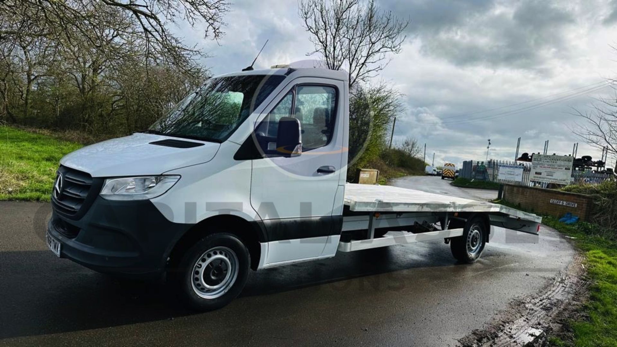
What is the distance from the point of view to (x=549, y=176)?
19.3m

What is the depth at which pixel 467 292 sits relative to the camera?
5535mm

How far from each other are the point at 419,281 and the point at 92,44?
36.5 feet

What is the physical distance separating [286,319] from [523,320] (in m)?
2.82

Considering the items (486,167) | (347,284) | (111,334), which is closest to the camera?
(111,334)

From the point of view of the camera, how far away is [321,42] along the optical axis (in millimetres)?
19547

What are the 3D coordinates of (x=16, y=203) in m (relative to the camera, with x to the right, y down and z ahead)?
(-5.92, 0.61, 8.20)

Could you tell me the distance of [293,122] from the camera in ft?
13.0

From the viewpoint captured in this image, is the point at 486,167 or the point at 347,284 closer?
the point at 347,284

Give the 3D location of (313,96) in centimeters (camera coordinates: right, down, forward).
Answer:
(6, -87, 459)

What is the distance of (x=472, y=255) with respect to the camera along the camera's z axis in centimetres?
720

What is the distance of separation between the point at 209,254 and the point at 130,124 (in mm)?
18198

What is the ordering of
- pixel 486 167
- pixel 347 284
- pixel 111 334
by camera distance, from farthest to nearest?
pixel 486 167
pixel 347 284
pixel 111 334

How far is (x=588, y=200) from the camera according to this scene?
13352mm

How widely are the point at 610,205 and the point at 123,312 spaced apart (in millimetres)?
14398

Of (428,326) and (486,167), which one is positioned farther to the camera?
(486,167)

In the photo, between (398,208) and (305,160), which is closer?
(305,160)

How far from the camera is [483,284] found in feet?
19.6

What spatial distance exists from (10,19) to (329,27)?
41.5ft

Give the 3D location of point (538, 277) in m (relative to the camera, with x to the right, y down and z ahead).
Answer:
(3.78, 1.70, 6.65)

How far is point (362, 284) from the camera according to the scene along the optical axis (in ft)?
17.9

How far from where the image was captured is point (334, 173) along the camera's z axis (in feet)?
15.2

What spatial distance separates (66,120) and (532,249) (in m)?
22.3
